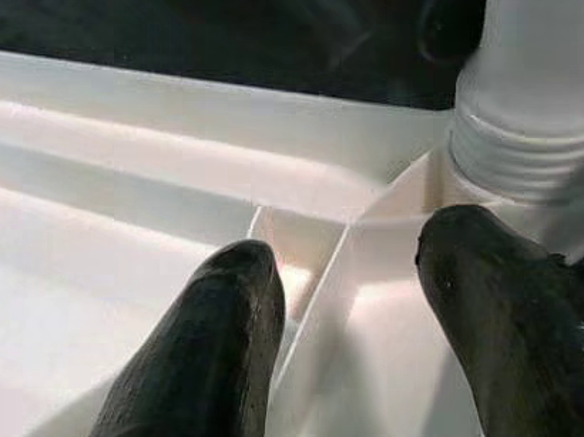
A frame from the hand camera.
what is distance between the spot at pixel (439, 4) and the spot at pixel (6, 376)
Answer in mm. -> ~178 millimetres
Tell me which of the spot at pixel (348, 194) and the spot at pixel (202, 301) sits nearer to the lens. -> The spot at pixel (202, 301) is closer.
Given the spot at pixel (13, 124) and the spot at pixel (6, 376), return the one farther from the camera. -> The spot at pixel (13, 124), it's more distant.
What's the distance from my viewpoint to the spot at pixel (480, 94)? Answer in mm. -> Somewhere near 158 millimetres.
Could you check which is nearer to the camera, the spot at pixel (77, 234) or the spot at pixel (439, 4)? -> The spot at pixel (439, 4).
